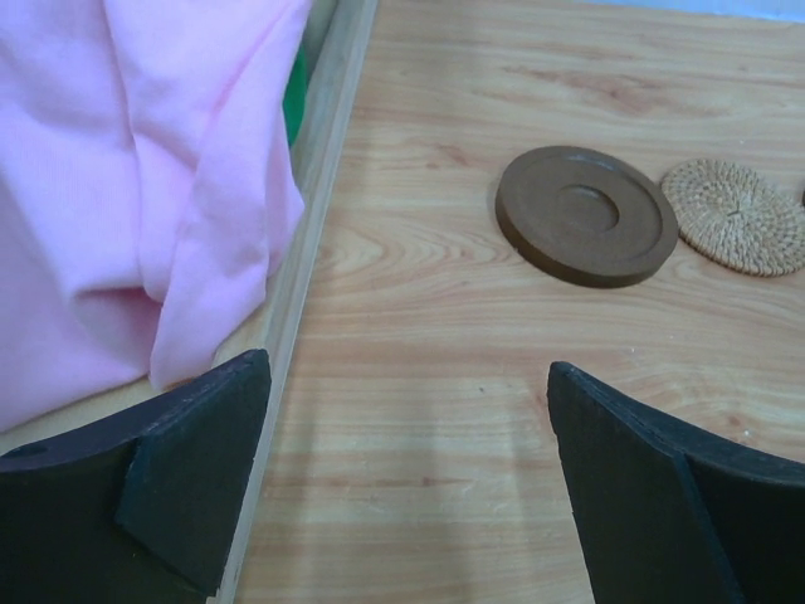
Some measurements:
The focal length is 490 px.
Determine which is closer to the fingertips between the woven coaster @ (x=736, y=219) and the dark coaster @ (x=576, y=210). Tell me briefly.
Answer: It's the dark coaster.
